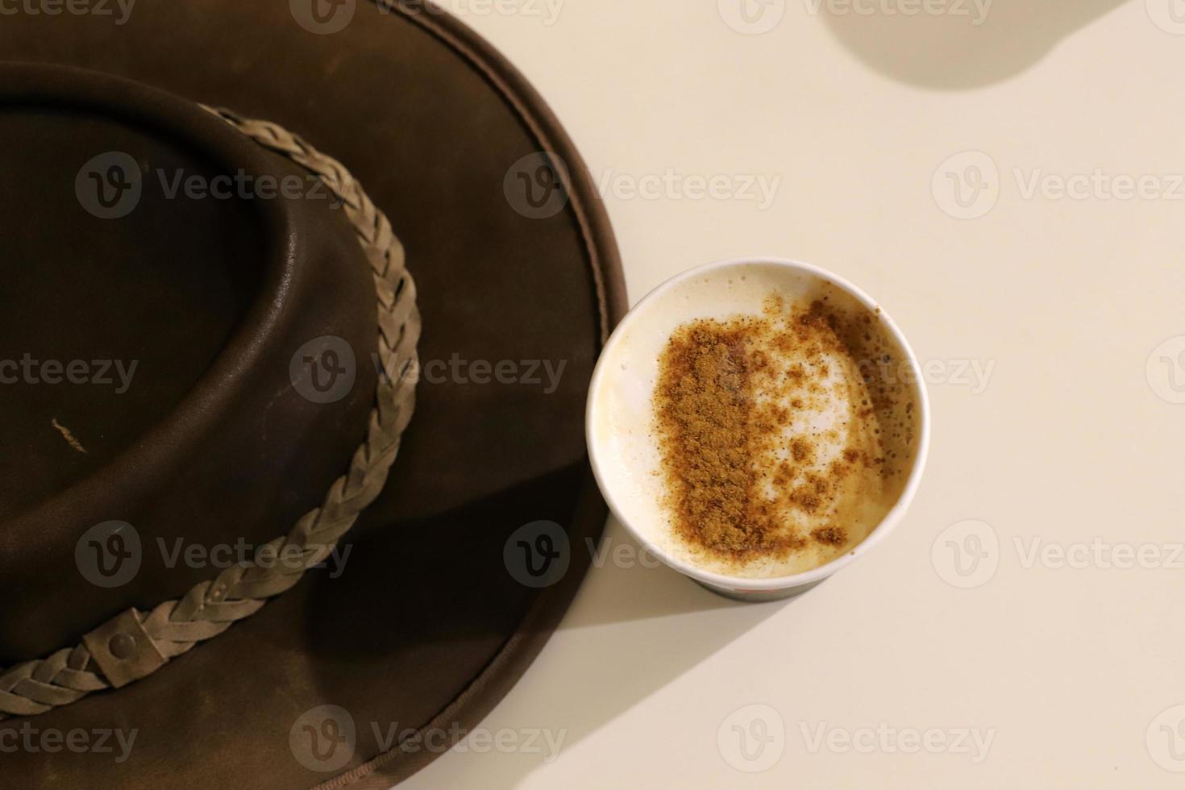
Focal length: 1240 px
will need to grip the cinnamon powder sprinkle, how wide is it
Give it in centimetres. 6.2 centimeters.
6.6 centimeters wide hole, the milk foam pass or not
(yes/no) No.
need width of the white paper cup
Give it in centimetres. 8.7 centimeters.
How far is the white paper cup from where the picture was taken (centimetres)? 32.4 centimeters.
